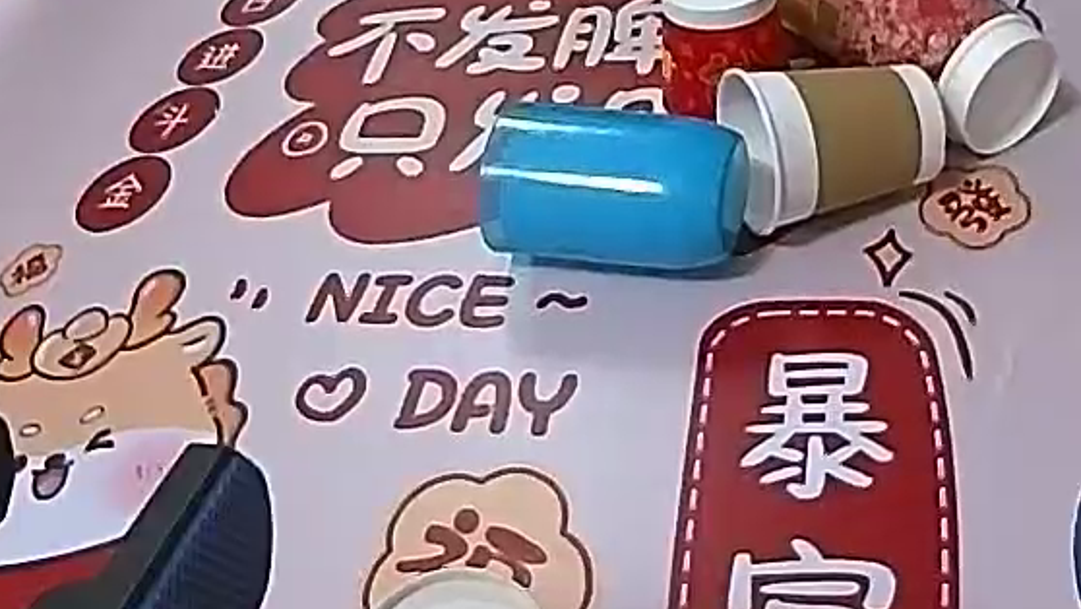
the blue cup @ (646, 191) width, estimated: 64 mm
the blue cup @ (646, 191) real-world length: 111 mm
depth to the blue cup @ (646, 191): 478 mm
